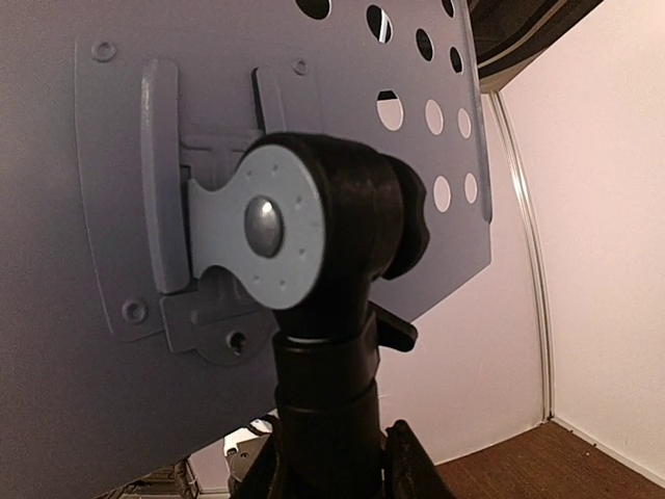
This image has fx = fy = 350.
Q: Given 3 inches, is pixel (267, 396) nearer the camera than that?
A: no
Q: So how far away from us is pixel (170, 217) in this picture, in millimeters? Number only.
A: 76
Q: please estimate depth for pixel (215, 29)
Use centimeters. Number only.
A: 8.0
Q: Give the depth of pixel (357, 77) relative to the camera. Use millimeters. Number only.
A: 120
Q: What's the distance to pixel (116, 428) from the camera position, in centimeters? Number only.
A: 7.1
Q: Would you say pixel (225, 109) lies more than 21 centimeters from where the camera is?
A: no
